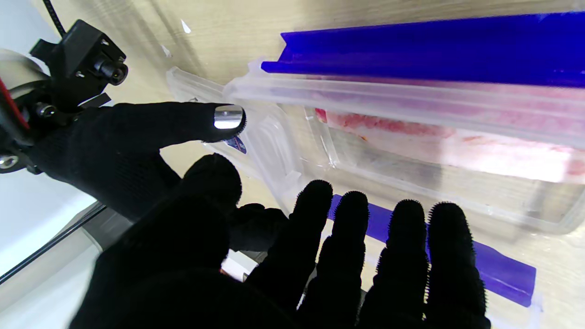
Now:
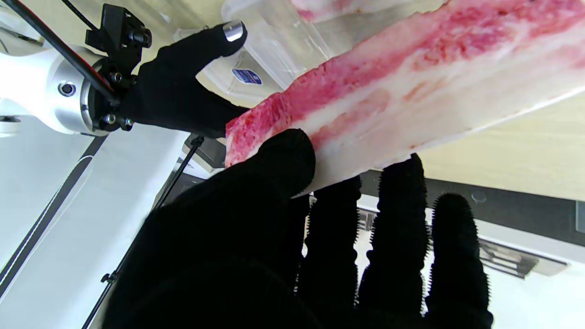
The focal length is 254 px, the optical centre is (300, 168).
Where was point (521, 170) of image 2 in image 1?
out of view
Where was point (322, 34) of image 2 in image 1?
[333, 138]
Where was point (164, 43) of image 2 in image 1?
[154, 73]
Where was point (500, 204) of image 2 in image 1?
out of view
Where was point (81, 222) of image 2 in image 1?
out of view
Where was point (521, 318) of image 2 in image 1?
out of view
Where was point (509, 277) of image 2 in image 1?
out of view
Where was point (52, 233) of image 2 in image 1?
out of view
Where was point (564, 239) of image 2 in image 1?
out of view
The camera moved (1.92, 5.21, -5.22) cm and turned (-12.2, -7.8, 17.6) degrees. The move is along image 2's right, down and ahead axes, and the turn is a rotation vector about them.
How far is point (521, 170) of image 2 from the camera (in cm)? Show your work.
Match in image 1: out of view, so can't triangulate
Depth by eye ≈ 32.3 cm
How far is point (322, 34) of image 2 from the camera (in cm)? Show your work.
Match in image 1: (333, 138)
Lens distortion: small
Without the rotation = (333, 138) rotated by (12.2, 7.8, -17.6) degrees = (351, 65)
Parallax in y = 65 − 34 = 31 px
Pixels from centre = 65 − 168 = -103 px
Depth = (focal length × move down − pixels from centre × move ahead) ÷ parallax = (254 × 5.21 − (-103) × (-5.22)) ÷ 31 = (1323.34 − 537.66) ÷ 31 = 785.68 ÷ 31 = 25.3 cm
